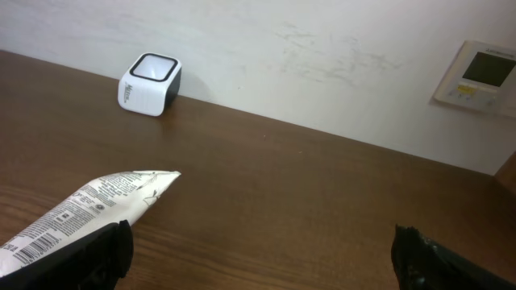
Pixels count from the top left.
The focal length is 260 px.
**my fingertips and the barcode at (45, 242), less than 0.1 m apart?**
nope

